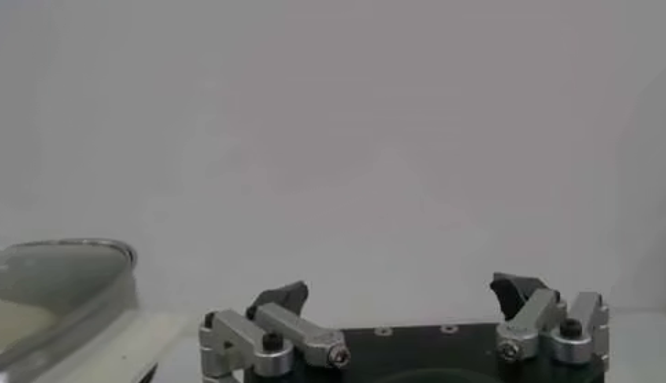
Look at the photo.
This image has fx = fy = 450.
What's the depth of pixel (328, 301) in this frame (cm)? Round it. 67 cm from the camera.
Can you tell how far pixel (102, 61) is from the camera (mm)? Depth: 629 mm.
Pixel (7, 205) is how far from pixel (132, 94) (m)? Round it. Straight line: 0.26 m.
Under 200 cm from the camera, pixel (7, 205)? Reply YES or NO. YES
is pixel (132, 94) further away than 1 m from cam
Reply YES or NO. NO
